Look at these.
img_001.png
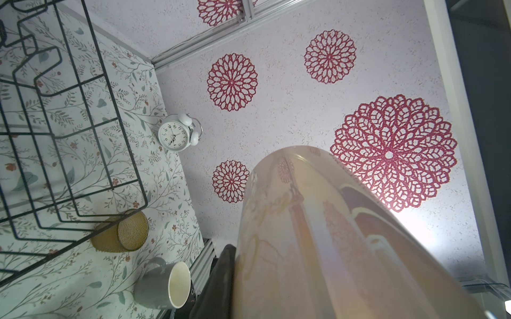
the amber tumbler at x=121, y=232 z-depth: 32.3 centimeters
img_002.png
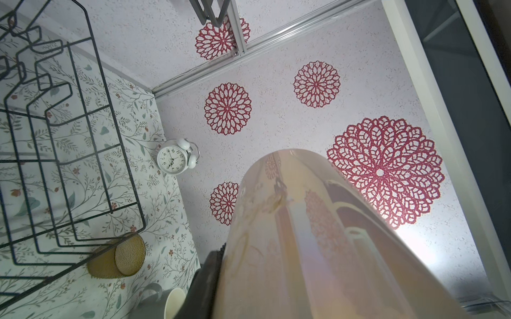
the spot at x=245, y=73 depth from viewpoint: 74.5 centimeters
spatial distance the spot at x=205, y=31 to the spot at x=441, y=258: 106.2 centimeters
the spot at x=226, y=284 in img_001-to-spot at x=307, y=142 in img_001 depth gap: 60.3 centimeters
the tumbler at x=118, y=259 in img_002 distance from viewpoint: 32.1 centimeters
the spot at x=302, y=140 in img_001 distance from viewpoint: 67.5 centimeters
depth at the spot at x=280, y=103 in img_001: 68.0 centimeters
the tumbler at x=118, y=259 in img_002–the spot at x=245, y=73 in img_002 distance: 69.8 centimeters
